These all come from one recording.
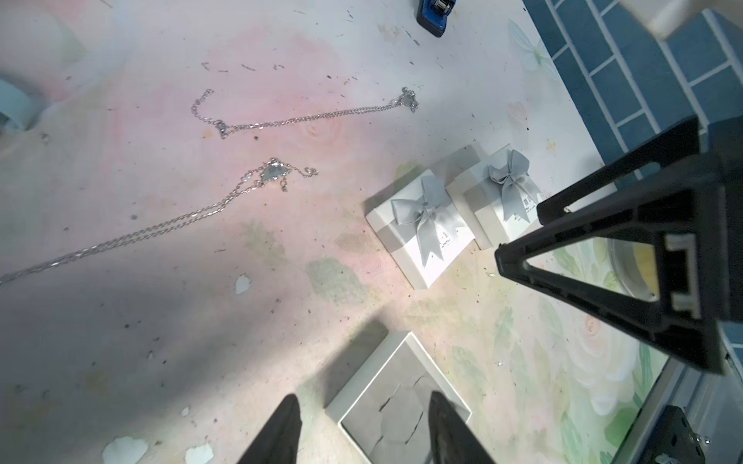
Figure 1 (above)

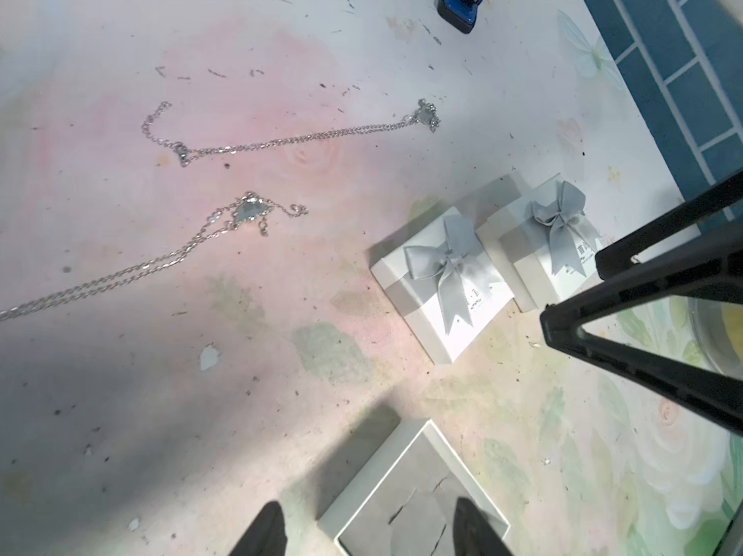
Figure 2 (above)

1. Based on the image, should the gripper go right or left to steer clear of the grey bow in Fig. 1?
left
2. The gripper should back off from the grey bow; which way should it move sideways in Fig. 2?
left
